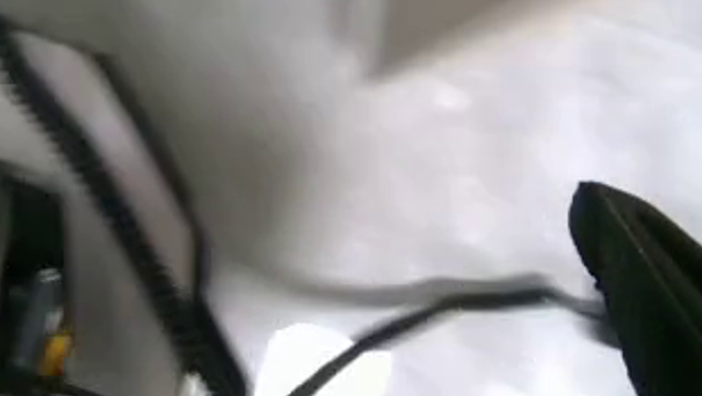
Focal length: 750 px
How far off is the spot at <582, 160> from whoever took this picture?
a) 61.4 inches
b) 30.7 inches
=> b)
How far off is the spot at <648, 185> from whoever took this picture?
a) 3.8 inches
b) 31.2 inches
c) 7.6 inches
d) 15.4 inches
=> b)
How far off is the spot at <455, 221> from whoever took this picture?
a) 54.9 inches
b) 30.3 inches
=> b)
How far off is the spot at <123, 267> from whoever took this picture?
a) 20.0 inches
b) 28.5 inches
=> a)
